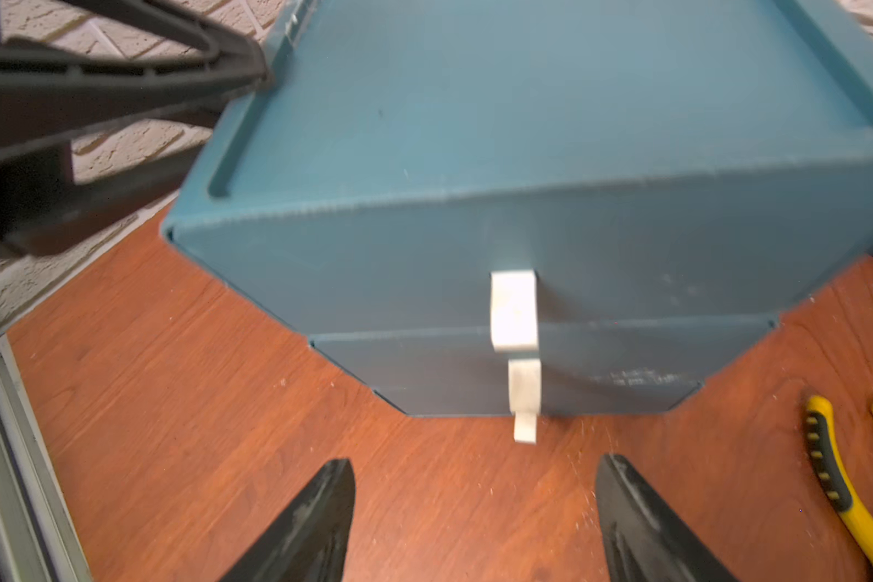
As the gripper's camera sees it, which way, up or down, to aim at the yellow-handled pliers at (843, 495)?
down
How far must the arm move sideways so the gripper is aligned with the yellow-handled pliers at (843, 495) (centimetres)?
20.8 to the right
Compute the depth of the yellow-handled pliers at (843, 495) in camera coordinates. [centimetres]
21.2
